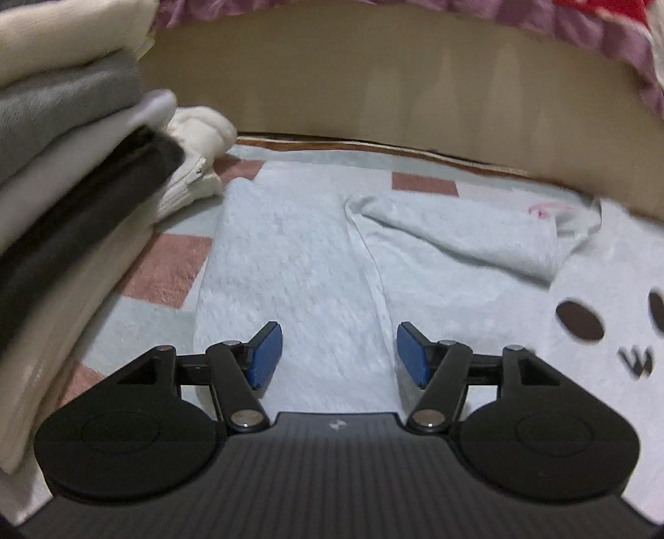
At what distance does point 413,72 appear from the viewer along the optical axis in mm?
295

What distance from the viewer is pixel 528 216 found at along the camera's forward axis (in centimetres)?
24.3

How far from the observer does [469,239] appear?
0.219 metres

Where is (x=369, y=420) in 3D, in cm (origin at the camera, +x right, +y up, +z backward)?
(0.7, -3.5, -6.0)

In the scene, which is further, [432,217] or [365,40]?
[365,40]

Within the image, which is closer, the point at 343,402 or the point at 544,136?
the point at 343,402

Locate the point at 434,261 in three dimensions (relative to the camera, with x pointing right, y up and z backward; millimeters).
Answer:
(69, -3, -208)

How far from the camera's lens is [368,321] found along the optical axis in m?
0.178

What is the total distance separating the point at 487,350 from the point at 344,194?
0.176m

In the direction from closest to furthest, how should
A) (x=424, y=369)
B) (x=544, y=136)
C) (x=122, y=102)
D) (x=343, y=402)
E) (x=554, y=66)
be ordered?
(x=424, y=369), (x=343, y=402), (x=122, y=102), (x=554, y=66), (x=544, y=136)

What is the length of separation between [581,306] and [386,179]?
0.219 m

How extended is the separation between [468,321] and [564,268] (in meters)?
0.112

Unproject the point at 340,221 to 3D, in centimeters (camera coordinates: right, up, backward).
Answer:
(0.4, 2.6, -23.2)

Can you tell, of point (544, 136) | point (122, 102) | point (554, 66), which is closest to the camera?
point (122, 102)

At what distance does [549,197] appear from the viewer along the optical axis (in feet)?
0.999

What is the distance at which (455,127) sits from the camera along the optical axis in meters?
0.328

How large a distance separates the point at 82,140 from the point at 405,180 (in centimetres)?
28.9

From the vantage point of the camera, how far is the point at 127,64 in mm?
165

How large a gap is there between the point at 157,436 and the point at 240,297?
0.452 ft

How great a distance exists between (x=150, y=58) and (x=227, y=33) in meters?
0.132

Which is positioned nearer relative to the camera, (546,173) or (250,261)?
(250,261)

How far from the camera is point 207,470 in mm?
44

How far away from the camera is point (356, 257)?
210 mm
